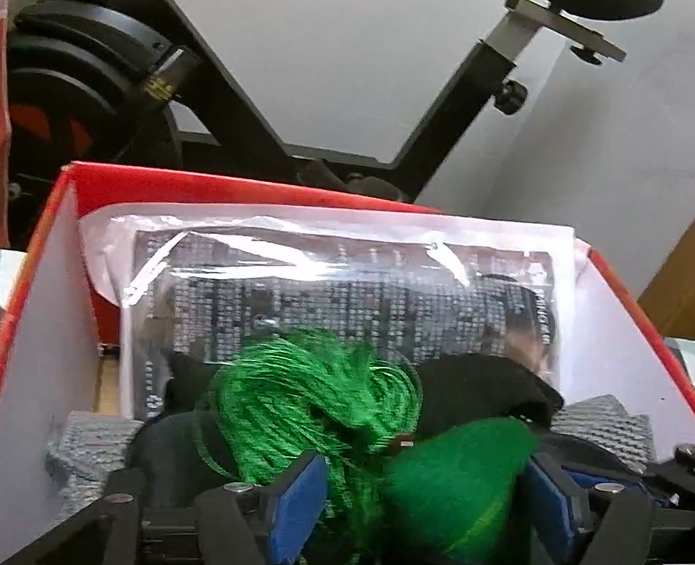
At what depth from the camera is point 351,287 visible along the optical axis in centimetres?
25.5

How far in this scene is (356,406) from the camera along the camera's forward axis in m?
0.16

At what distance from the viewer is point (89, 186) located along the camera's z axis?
22.8 cm

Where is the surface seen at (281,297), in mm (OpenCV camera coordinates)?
(-30, 6, 247)

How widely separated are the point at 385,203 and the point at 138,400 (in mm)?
150

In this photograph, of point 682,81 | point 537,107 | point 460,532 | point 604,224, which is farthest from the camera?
point 537,107

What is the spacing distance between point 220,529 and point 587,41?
2.638ft

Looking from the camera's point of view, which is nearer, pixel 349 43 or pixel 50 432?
pixel 50 432

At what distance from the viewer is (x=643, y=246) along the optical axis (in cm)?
68.5

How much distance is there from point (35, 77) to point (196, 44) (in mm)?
232

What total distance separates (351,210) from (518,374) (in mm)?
110

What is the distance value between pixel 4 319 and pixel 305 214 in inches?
5.75

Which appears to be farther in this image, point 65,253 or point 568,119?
point 568,119

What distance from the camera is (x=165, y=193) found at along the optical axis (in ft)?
0.79

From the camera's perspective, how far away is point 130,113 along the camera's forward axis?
26.55 inches

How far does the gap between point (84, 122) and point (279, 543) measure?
0.74 meters

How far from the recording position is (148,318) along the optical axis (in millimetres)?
228

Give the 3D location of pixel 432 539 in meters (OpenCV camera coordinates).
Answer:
(0.020, 0.063, 0.123)

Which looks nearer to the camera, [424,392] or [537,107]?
[424,392]

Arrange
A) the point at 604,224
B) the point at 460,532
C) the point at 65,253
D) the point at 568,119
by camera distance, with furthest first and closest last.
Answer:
the point at 568,119 → the point at 604,224 → the point at 65,253 → the point at 460,532

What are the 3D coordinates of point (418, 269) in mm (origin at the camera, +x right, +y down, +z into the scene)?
(34, -6, 265)

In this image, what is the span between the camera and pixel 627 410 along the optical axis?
260 millimetres

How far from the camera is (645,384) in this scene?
255 millimetres
